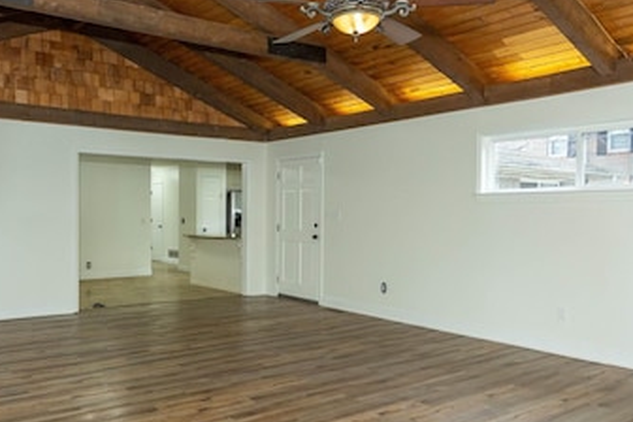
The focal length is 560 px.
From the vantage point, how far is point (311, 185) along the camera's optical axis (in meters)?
8.04

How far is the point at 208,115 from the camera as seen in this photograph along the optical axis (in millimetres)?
8043

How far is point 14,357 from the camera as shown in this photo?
4.62 m

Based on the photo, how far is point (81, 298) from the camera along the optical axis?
7818 mm

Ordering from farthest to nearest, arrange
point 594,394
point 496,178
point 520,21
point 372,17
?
point 496,178 > point 520,21 > point 594,394 > point 372,17

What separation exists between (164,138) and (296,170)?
6.45 feet

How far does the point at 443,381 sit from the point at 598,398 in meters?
1.03

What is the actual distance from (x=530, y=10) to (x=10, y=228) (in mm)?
5856

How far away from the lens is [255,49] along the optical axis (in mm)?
5459

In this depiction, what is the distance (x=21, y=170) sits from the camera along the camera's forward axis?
20.9 ft

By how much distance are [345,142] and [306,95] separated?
827 millimetres

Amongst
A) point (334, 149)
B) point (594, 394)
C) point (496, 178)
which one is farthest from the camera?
point (334, 149)

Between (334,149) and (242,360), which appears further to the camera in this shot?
(334,149)

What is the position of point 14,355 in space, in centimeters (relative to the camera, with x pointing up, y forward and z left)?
(-128, 468, 270)

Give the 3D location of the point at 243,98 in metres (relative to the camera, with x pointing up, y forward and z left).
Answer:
(1.63, 8.15, 1.09)

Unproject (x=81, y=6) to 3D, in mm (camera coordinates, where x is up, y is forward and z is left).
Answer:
(1696, 4510, 1961)

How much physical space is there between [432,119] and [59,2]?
13.2 ft

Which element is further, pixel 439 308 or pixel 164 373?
pixel 439 308

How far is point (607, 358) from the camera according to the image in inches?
202

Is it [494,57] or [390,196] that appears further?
[390,196]

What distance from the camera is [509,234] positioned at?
19.2 feet

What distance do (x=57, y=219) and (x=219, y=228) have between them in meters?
5.17

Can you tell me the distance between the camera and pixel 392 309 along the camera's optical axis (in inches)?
271
